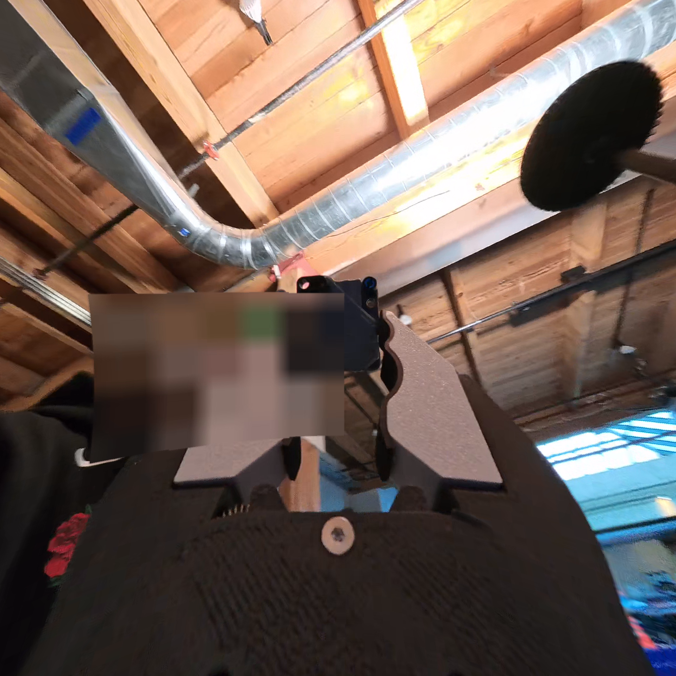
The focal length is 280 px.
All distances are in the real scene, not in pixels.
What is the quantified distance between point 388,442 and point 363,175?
185.2 cm

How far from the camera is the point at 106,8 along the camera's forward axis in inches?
52.40

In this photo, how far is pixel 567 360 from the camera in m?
4.049

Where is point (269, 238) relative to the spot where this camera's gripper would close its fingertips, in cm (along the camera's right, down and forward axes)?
(-43.7, -62.6, 166.8)

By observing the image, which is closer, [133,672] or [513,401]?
[133,672]

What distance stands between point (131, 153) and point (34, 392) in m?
3.177

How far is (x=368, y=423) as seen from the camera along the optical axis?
494.3 centimetres

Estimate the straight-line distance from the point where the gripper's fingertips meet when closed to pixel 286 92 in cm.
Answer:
190.6

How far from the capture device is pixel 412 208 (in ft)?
6.503

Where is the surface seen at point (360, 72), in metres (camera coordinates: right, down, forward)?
(0.147, -1.751, 1.870)

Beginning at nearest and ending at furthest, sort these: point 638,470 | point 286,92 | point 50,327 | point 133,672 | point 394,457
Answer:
point 133,672
point 394,457
point 286,92
point 50,327
point 638,470

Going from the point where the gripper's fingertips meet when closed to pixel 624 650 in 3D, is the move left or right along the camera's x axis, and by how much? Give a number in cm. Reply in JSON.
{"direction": "right", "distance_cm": 4.1}

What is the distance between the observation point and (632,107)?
821 millimetres

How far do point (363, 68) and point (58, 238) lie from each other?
2522mm

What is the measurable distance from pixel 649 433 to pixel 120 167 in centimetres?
712.2

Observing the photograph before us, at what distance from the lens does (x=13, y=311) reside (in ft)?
7.715

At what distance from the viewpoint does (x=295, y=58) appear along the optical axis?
5.940 feet

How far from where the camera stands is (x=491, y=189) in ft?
6.304

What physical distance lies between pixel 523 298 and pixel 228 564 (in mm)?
3967

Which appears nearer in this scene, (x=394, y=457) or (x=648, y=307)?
(x=394, y=457)

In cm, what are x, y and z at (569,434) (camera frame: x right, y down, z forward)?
(372.3, 155.1, 456.8)

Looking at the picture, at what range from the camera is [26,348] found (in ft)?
9.371

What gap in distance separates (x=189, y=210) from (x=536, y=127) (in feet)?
5.699

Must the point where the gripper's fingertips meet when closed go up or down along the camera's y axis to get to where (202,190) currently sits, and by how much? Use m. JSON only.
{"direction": "up", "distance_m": 1.159}

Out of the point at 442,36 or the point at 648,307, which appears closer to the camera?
the point at 442,36

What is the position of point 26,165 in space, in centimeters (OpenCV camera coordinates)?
(-209.8, -116.3, 191.1)

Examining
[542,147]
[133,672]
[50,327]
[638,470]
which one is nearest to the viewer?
[133,672]
